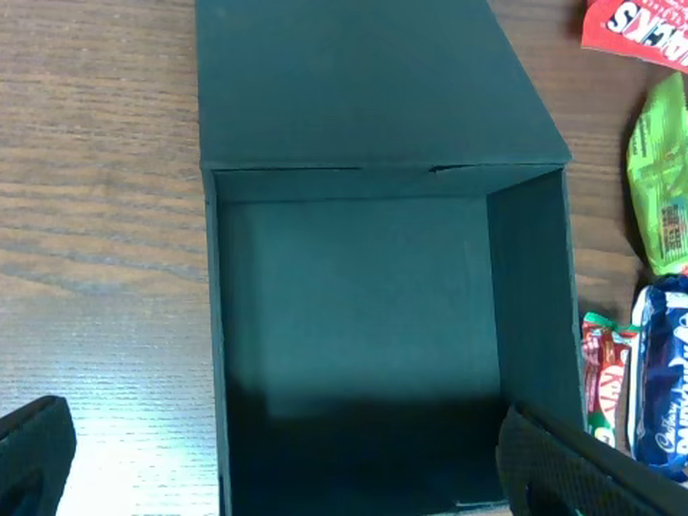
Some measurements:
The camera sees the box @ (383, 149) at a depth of 24.3 cm.
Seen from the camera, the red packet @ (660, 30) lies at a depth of 32.8 cm.
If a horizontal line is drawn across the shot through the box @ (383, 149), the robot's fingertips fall below it.
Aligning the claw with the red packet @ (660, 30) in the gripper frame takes 26.9 cm right and 7.3 cm up.
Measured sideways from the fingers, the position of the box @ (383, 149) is 5.3 cm right.
